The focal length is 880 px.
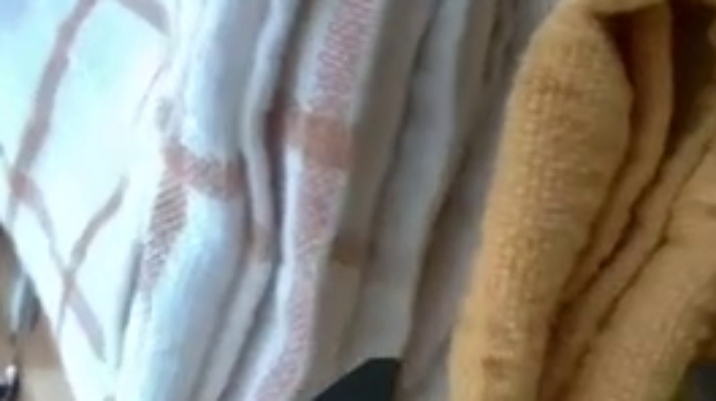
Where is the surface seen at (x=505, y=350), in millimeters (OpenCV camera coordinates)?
(22, 22, 128)

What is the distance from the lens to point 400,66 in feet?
0.467

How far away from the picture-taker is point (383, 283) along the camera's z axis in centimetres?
15.7

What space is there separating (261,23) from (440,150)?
3.5cm

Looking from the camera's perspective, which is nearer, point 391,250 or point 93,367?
point 391,250

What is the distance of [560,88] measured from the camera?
12.2 centimetres

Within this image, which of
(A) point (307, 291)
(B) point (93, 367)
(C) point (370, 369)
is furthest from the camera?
(B) point (93, 367)

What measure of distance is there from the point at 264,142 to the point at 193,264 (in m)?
0.026

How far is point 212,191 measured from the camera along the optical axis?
154mm

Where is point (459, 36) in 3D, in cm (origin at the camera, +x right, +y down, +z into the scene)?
(1.7, -2.6, 14.1)

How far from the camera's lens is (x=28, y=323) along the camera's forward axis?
1.703 ft

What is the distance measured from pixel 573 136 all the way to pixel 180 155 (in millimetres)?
69

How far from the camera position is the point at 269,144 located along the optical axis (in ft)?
0.491

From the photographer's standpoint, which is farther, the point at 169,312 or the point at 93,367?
the point at 93,367

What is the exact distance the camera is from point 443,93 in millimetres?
144

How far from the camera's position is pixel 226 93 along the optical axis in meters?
0.147

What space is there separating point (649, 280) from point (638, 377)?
0.051 ft

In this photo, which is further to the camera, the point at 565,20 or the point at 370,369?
the point at 565,20

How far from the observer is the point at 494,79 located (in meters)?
0.148

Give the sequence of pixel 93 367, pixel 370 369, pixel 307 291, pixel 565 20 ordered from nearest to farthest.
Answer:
pixel 370 369
pixel 565 20
pixel 307 291
pixel 93 367

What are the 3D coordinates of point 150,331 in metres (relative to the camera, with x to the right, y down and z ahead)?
(-0.038, 0.025, 0.168)

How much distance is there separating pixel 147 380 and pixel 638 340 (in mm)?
91

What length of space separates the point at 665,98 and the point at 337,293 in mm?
65
